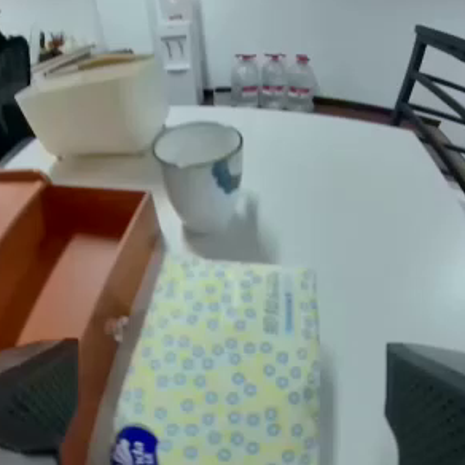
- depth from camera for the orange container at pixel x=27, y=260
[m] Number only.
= 0.209
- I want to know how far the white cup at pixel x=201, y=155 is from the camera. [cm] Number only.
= 24.4
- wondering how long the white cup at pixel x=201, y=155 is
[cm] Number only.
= 10.8
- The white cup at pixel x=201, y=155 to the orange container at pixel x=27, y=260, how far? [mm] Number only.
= 217
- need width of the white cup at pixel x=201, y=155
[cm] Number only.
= 6.2
